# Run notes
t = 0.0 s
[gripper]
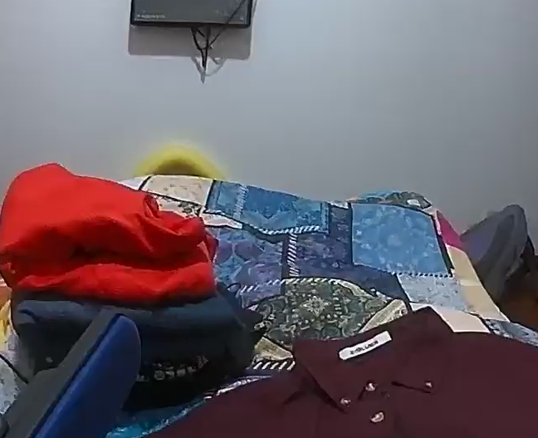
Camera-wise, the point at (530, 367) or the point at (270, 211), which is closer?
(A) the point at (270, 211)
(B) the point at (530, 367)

(B) the point at (530, 367)

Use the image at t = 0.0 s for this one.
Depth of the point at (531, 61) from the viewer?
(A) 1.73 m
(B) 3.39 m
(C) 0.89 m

(A) 1.73 m

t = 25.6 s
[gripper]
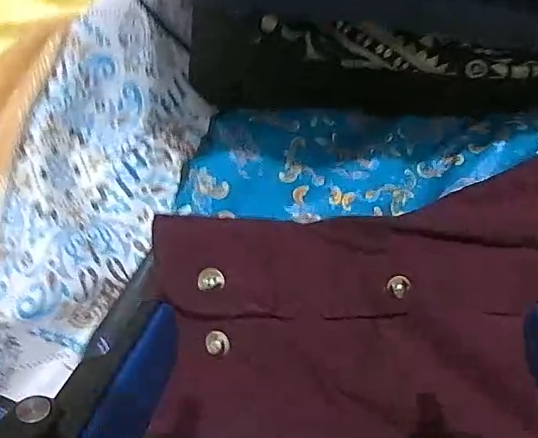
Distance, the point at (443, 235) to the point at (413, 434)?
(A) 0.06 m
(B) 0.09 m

(B) 0.09 m

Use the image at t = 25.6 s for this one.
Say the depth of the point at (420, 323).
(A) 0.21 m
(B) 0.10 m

(A) 0.21 m

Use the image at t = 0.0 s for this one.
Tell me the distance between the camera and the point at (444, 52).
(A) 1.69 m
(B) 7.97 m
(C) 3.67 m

(A) 1.69 m

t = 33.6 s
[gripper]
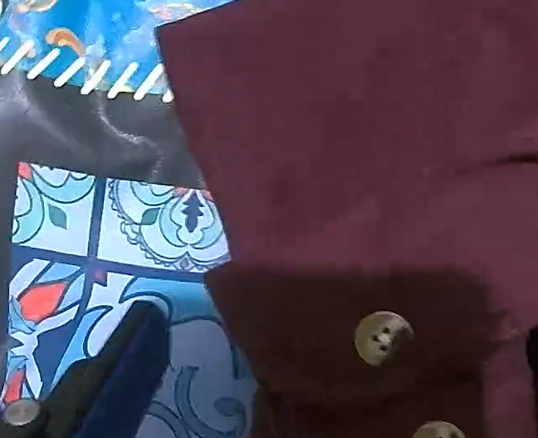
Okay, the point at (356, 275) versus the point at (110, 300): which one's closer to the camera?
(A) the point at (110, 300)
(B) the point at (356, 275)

(B) the point at (356, 275)

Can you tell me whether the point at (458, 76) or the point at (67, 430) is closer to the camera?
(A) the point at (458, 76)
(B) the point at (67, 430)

(B) the point at (67, 430)

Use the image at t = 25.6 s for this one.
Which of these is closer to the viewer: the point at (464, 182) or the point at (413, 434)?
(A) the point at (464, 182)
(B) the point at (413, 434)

(B) the point at (413, 434)

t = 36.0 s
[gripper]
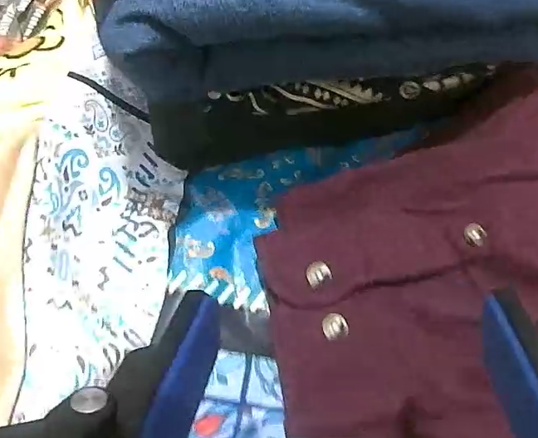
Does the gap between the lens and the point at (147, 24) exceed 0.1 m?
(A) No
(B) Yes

(B) Yes

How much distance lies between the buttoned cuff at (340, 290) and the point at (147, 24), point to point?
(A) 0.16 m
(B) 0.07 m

(A) 0.16 m

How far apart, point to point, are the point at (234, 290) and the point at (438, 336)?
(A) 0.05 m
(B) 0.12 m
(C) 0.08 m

(B) 0.12 m

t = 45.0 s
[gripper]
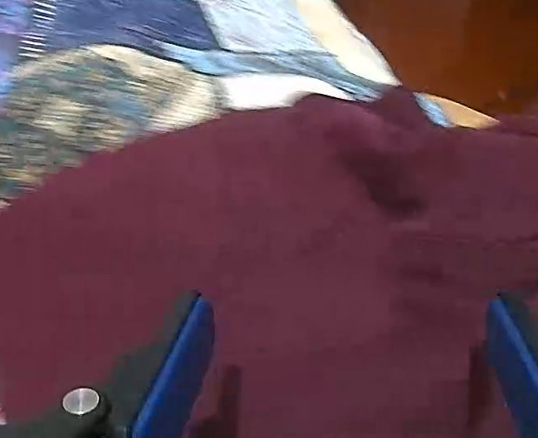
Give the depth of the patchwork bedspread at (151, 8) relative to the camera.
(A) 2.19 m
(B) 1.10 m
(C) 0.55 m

(C) 0.55 m

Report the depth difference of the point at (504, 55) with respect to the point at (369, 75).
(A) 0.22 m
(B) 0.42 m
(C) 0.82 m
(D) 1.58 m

(C) 0.82 m

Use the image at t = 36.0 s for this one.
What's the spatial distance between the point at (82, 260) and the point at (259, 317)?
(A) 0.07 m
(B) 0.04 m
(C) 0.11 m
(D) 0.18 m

(C) 0.11 m

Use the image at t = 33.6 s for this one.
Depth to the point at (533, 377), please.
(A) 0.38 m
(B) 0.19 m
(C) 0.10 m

(C) 0.10 m

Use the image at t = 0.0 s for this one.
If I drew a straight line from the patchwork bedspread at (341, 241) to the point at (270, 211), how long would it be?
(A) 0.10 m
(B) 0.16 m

(B) 0.16 m

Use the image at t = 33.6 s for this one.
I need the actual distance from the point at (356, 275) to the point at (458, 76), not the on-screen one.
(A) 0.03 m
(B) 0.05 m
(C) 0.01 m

(B) 0.05 m

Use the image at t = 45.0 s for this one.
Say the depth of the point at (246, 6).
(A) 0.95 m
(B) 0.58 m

(B) 0.58 m

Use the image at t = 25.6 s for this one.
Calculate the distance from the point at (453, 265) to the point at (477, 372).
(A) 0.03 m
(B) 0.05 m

(B) 0.05 m

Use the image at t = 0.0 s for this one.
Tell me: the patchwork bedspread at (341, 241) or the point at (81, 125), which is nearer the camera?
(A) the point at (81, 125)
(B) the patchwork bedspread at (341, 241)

(B) the patchwork bedspread at (341, 241)

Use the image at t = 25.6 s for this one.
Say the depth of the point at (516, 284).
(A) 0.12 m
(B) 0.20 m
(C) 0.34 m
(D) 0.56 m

(B) 0.20 m

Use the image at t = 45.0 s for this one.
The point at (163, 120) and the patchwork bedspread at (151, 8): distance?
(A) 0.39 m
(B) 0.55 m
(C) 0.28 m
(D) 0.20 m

(C) 0.28 m

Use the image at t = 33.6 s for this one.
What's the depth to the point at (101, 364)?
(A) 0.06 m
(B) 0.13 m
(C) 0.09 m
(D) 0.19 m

(C) 0.09 m

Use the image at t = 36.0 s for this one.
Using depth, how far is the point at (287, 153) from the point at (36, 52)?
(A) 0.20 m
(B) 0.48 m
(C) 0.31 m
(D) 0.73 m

(A) 0.20 m

